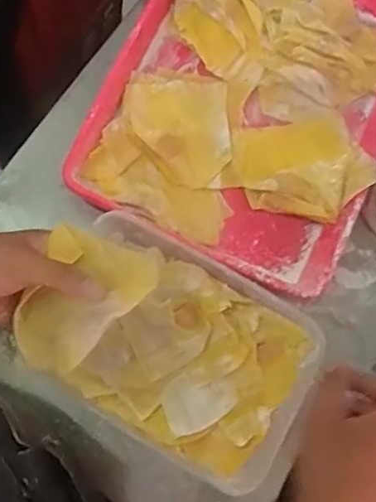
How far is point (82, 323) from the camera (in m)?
0.39
